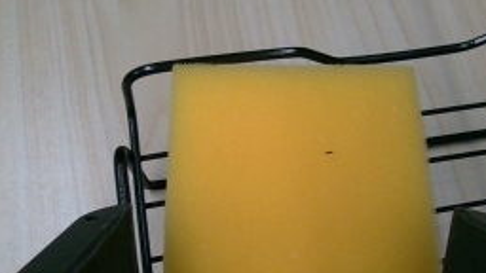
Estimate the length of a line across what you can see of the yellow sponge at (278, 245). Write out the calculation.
Physical size ≈ 6.5 cm
Edges: (166, 245), (435, 245)
Size in pixels = 435 - 166 = 269 px
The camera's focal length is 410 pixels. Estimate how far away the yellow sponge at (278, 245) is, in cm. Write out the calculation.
Depth = focal length · physical size / size in pixels = 410 · 6.5 / 269 = 9.9 cm
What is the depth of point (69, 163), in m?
0.177
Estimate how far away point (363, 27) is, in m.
0.201
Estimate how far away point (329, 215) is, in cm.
10.7
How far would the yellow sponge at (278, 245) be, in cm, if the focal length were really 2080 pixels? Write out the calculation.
Depth = focal length · physical size / size in pixels = 2080 · 6.5 / 269 = 50.3 cm
